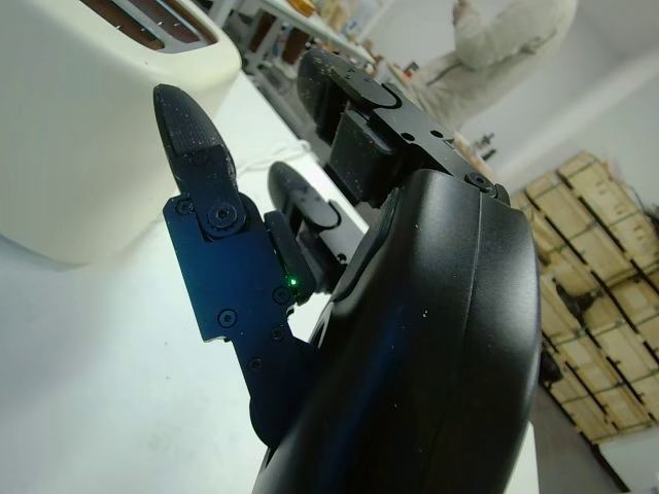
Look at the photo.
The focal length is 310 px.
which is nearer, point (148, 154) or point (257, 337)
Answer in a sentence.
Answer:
Checking point (148, 154) against point (257, 337), the one with less depth is point (257, 337).
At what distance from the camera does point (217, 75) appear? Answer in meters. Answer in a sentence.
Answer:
The distance from the camera to point (217, 75) is 0.17m.
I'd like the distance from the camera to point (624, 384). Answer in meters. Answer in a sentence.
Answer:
The depth of point (624, 384) is 2.44m.
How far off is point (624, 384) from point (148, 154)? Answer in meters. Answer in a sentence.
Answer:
A straight line from point (148, 154) to point (624, 384) would be 3.63m long.
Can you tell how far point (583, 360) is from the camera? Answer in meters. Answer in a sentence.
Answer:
Point (583, 360) is at a depth of 2.58m.
